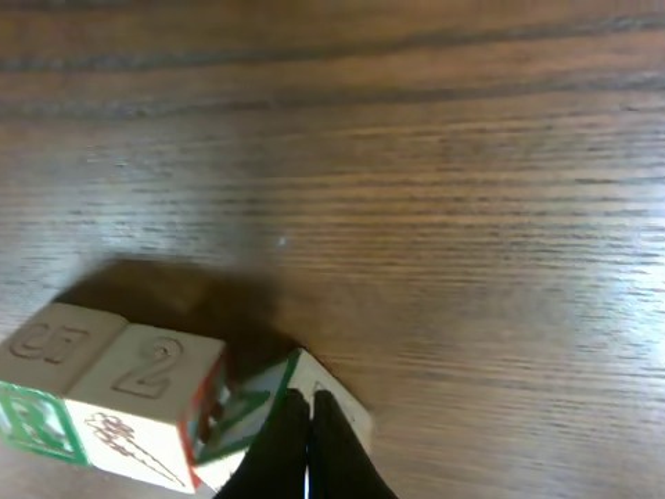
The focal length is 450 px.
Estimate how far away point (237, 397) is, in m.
0.125
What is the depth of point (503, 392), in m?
0.110
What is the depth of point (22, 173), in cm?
11.4
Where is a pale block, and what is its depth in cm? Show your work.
Position in the image: (144, 397)
Endpoints: (79, 382), (210, 418)
Size in the image = sqrt((210 - 79)^2 + (418 - 382)^2) = 136 px
Real size: about 3.4 cm
Distance = focal length * real size / size in the image = 450 * 3.4 / 136 = 11.2 cm
